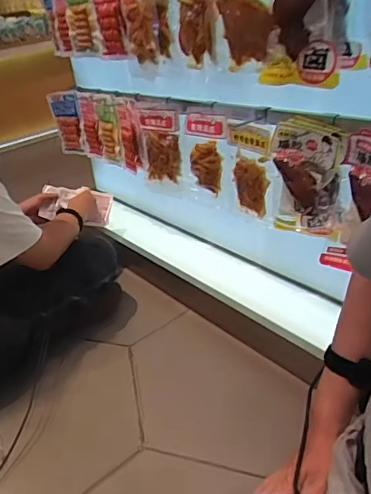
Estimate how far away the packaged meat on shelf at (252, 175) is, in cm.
101.8
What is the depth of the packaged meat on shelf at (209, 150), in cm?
113.3
